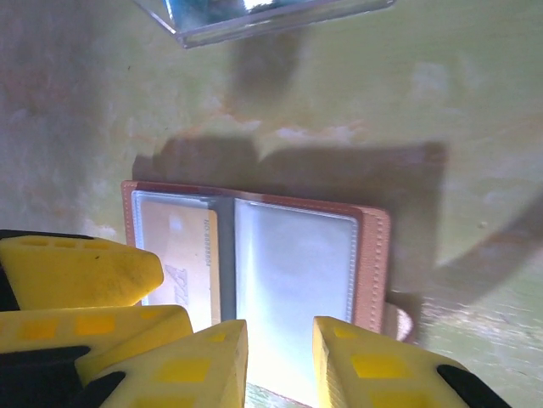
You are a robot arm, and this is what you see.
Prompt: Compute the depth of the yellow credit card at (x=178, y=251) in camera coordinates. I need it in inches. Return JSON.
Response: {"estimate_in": 7.0}

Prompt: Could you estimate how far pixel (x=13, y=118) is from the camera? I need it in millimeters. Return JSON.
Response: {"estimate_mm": 259}

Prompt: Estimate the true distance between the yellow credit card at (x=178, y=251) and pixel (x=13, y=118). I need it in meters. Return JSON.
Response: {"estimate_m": 0.198}

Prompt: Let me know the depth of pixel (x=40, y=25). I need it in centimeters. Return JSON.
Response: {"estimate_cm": 22.1}

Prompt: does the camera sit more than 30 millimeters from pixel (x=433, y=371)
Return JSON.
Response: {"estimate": true}

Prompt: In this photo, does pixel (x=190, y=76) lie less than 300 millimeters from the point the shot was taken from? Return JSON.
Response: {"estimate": true}

